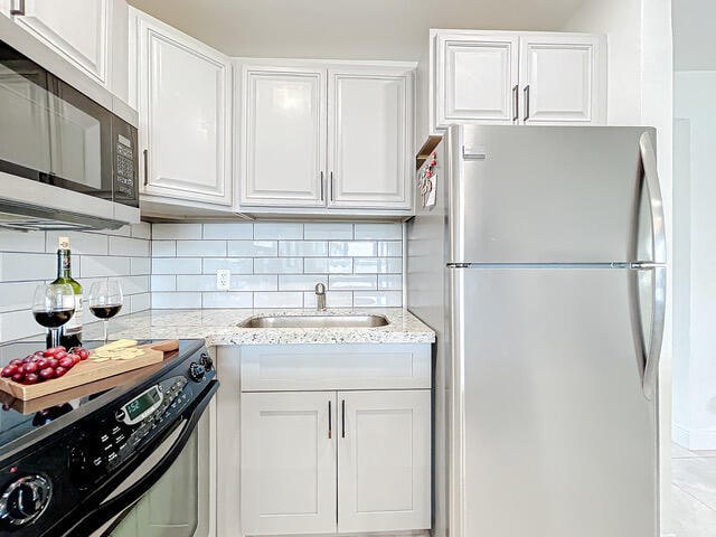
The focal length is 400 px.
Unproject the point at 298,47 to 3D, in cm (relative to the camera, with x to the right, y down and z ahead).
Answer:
(-30, -111, 200)

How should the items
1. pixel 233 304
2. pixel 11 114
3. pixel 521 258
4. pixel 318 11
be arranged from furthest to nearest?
pixel 233 304 > pixel 318 11 > pixel 521 258 > pixel 11 114

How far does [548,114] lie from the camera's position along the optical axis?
165 centimetres

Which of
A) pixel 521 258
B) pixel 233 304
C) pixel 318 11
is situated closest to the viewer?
pixel 521 258

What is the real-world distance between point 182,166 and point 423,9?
1.23 metres

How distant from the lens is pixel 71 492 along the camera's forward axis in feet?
2.10

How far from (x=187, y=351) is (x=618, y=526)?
5.05 ft

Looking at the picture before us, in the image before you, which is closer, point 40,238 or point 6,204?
point 6,204

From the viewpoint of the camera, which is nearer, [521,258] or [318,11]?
[521,258]

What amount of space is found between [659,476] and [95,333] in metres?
2.11

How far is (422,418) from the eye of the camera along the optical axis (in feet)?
5.12

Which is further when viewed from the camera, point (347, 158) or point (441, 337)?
point (347, 158)

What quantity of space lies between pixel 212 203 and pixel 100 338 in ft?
2.33

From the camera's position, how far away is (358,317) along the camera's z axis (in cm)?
215

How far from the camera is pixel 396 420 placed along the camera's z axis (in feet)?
5.11

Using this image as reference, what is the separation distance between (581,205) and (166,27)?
1.70m

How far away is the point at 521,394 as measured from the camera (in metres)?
1.34

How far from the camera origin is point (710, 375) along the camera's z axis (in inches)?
102

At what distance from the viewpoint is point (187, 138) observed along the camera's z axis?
168 centimetres

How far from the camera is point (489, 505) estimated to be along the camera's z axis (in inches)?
52.7

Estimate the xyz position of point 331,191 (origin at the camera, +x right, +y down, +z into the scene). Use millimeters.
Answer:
(-129, -375, 1951)

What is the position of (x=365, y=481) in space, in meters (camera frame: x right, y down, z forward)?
(0.03, 0.83, 1.56)

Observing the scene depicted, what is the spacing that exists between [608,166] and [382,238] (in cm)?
120
